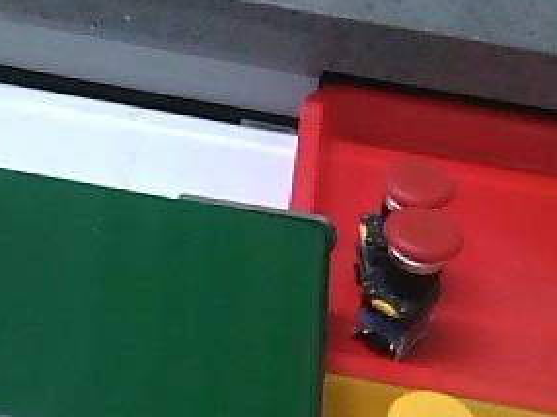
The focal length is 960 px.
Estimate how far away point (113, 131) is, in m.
0.633
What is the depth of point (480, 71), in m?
0.588
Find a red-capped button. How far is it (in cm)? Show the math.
Position in the image: (417, 184)
Endpoints: (386, 183), (452, 183)
Apparent size = 452 − 386 = 66 px
True size ≈ 3.5 cm
Depth = focal length × true size ÷ apparent size = 960 × 3.5 ÷ 66 = 50.9 cm
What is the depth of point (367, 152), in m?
0.635
